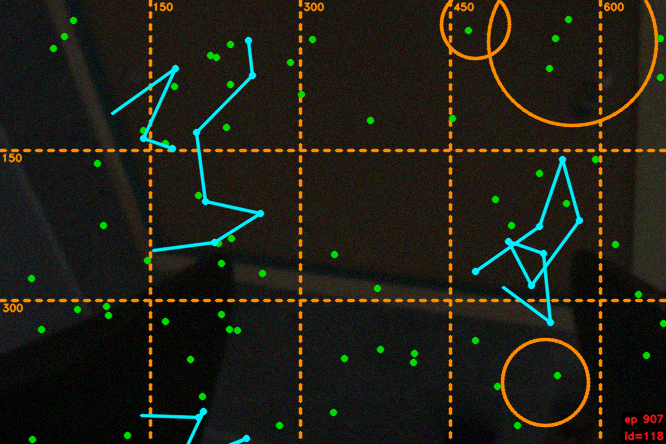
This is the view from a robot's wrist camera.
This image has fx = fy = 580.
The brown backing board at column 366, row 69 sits 16.6cm from the gripper's fingertips.
